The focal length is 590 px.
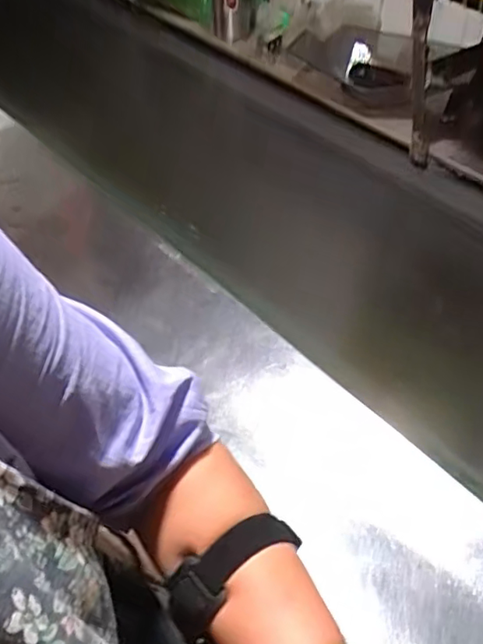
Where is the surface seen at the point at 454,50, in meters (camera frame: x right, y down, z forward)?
(0.365, -0.460, 1.039)

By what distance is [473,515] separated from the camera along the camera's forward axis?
20.15 inches

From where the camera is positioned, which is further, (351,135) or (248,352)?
(351,135)

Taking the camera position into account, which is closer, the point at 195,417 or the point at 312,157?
the point at 195,417

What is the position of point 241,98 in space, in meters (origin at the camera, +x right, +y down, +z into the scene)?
(0.001, -0.418, 1.161)

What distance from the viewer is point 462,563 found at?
0.48 m

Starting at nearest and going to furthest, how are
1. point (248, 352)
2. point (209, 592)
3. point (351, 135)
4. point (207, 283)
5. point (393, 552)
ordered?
point (209, 592) → point (393, 552) → point (248, 352) → point (207, 283) → point (351, 135)

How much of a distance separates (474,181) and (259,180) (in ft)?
1.26

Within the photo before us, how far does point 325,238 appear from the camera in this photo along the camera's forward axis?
1047 millimetres

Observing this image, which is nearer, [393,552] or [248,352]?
[393,552]

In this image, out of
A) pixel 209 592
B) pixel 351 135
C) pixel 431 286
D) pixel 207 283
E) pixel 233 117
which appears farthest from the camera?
pixel 233 117

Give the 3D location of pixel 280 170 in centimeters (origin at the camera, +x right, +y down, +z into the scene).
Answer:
(6.9, -26.2, 106.2)

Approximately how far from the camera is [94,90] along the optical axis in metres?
1.56

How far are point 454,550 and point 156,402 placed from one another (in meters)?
0.33

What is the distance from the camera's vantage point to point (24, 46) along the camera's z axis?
1635 millimetres

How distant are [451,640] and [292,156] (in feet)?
2.60

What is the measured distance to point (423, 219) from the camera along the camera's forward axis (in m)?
0.95

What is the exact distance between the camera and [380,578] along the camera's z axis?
48.0 cm

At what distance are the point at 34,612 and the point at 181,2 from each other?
135.7 cm

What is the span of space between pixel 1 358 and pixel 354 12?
1.14m

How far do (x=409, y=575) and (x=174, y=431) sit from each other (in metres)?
0.28

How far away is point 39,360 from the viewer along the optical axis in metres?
0.26

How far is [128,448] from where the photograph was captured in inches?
12.39
